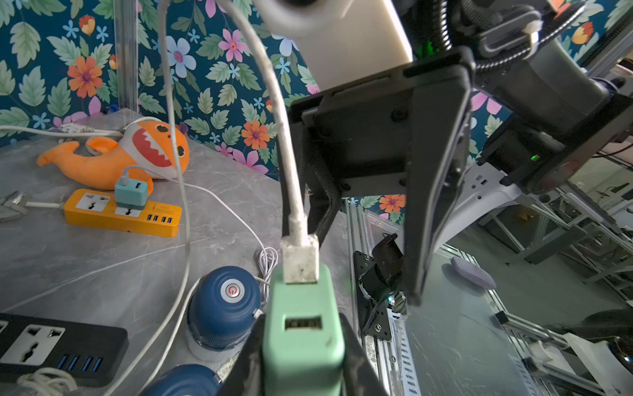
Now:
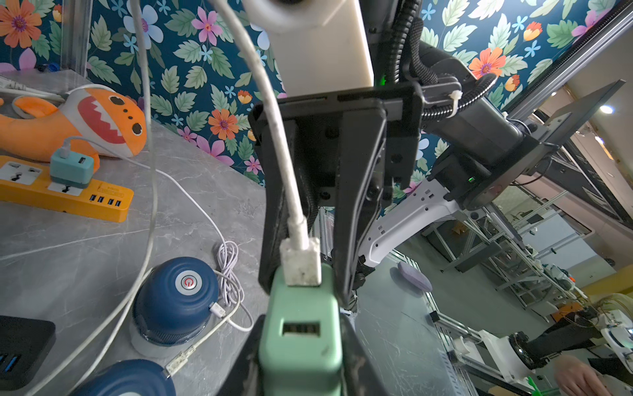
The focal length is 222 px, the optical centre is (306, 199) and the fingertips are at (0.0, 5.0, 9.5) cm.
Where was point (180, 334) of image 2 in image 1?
[228, 340]
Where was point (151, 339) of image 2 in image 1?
[204, 344]
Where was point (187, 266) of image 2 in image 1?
[230, 274]
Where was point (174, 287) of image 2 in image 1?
[220, 296]
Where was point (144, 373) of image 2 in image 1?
[199, 377]
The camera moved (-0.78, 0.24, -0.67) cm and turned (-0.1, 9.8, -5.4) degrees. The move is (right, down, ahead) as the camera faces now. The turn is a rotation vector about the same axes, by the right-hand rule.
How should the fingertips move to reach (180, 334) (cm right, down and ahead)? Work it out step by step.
Match in image 1: (228, 340)
Lens distortion: small, but non-square pixels can throw off triangulation
Depth by eye ~ 24.9 cm
Right of the camera ~ -14.1 cm
Down from the camera ~ 14.3 cm
From the fingertips = (right, down, depth) - fingertips = (-14.1, 14.3, 24.9) - (0.0, 5.0, 9.5) = (-14.1, 9.3, 15.4) cm
If I closed now, would that point be between the fingertips? no
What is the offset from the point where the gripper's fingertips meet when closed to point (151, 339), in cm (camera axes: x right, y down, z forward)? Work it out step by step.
Match in image 1: (204, 344)
Lens distortion: small, but non-square pixels can throw off triangulation
Depth by eye ~ 25.0 cm
Right of the camera ~ -17.4 cm
Down from the camera ~ 14.8 cm
From the fingertips = (right, down, depth) - fingertips = (-17.4, 14.8, 25.0) - (0.0, 5.0, 9.5) = (-17.4, 9.8, 15.5) cm
If I closed now, would that point be between the fingertips? no
